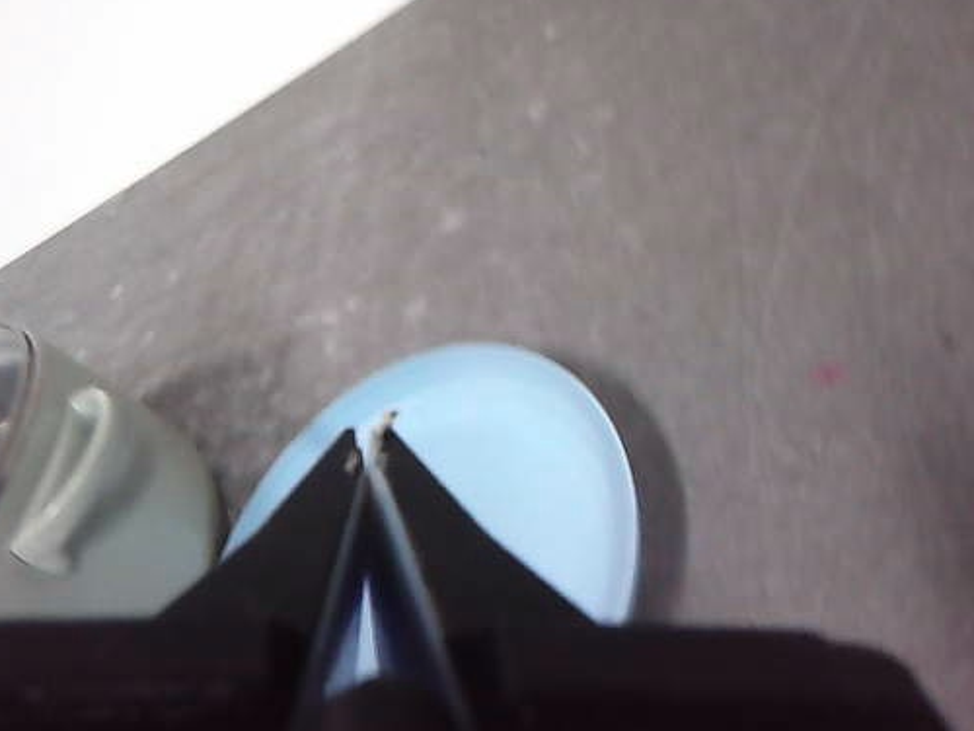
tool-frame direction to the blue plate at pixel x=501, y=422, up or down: Down.
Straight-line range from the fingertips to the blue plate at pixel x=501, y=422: 25cm.
